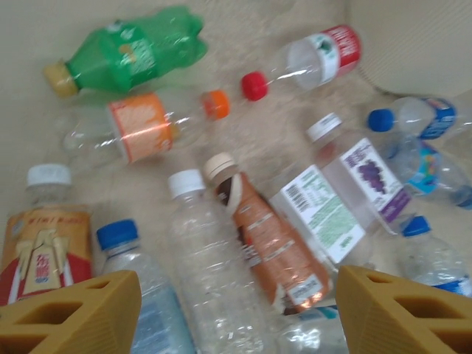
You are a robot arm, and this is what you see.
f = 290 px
Prompt: Any idea how wide the white cap at (187, 183) is? Give it in cm. Answer in a sentence.
Response: That'd be about 1.9 centimeters.

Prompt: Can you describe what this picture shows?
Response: An assortment of plastic drink bottles with various caps and labels lies on a light-coloured surface, with two gripper fingers visible at the bottom edge.

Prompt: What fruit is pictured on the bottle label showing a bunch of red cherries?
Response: No label shows cherries; the bunch of fruit pictured is purple grapes.

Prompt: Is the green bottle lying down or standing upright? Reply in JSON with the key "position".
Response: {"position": "lying down"}

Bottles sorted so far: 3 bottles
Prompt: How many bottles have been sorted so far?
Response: So far, 3 bottles have been sorted.

Prompt: How long is the white cap at (187, 183) physically? Give it in cm. Answer in a sentence.
Response: I'd guess 3.1 centimeters.

